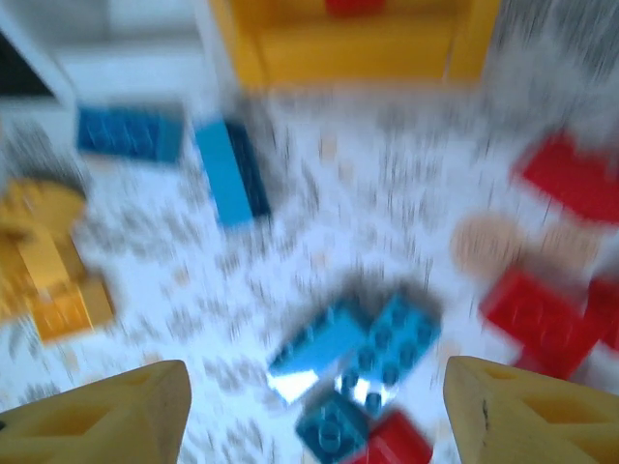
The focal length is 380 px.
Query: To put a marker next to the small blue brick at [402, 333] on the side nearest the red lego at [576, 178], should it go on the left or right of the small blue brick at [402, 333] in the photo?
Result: right
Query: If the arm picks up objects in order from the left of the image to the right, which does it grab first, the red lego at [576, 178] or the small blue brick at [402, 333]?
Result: the small blue brick
